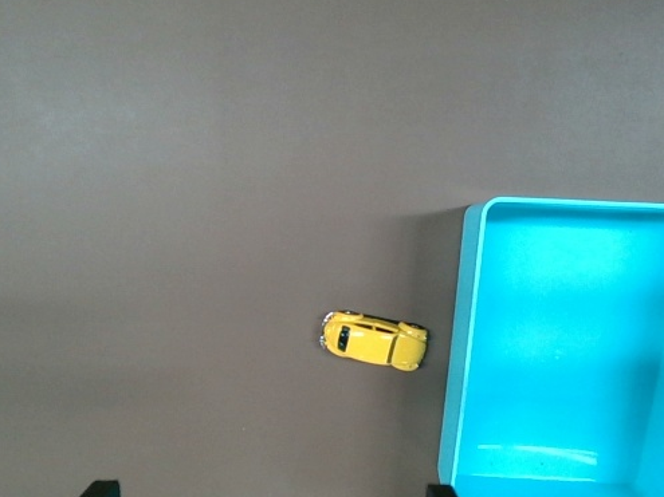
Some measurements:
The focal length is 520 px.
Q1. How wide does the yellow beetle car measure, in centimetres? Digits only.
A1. 4.5

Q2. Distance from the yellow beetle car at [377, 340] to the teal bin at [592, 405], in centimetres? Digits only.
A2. 25.1

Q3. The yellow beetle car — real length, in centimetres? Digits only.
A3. 10.5

